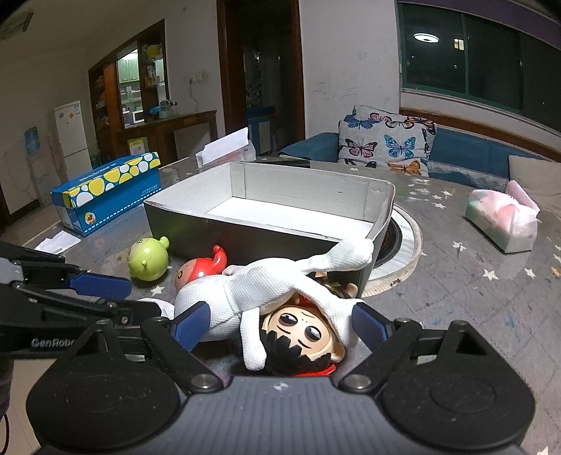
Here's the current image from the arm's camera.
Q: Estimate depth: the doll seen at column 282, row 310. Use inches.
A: 6.7 in
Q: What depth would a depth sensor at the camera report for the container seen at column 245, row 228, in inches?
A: 9.2 in
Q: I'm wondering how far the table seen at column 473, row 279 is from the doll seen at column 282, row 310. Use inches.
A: 9.5 in
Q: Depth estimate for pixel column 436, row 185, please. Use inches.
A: 20.5 in
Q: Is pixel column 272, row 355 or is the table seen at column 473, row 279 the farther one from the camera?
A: the table seen at column 473, row 279
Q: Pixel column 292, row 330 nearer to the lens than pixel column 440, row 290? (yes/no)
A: yes
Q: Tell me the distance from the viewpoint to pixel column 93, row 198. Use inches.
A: 15.3 in
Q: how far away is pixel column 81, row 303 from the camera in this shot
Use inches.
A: 4.5 in
